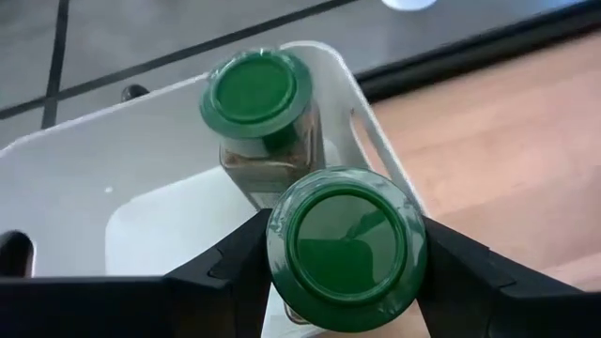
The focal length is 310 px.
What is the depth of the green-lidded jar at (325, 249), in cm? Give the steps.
Actual span ≈ 4.3 cm
Edges: (267, 249), (426, 249)
Span in the image = 426 - 267 = 159 px
Depth = focal length · actual span / span in the image = 310 · 4.3 / 159 = 8.4 cm
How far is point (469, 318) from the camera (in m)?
0.067
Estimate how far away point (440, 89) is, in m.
0.239
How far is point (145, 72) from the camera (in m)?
1.569
